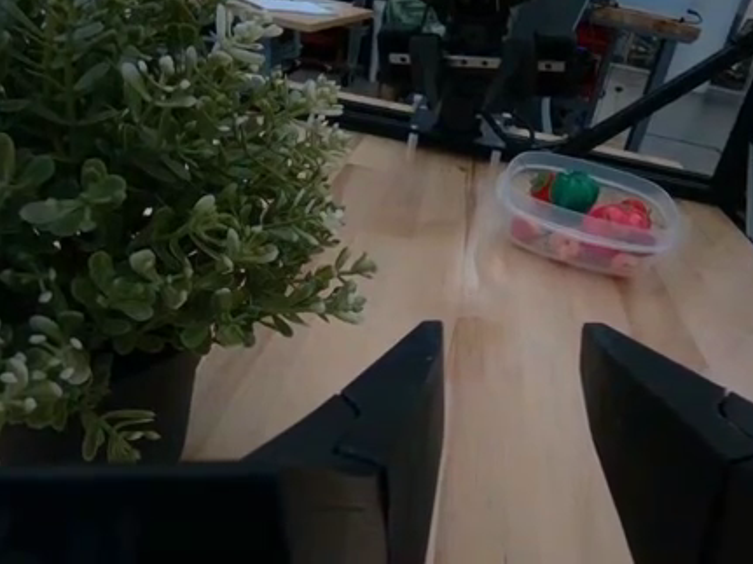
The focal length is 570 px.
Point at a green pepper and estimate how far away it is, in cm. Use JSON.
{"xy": [575, 189], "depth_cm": 55.5}
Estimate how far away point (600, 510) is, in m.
0.282
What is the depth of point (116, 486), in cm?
3.4
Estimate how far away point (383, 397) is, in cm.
7.3
